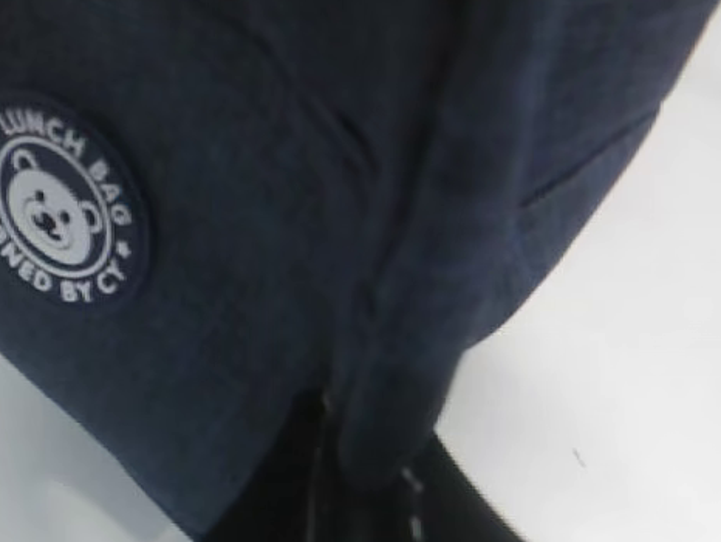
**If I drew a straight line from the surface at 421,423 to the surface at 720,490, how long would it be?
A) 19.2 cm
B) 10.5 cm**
A

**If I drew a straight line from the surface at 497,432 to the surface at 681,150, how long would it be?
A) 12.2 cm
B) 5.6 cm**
A

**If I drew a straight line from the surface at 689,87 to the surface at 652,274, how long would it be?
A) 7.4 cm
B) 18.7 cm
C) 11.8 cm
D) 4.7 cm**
A

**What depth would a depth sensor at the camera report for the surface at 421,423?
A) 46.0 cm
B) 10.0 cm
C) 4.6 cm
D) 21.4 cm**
B

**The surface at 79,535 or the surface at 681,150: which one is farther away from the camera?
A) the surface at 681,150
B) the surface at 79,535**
A

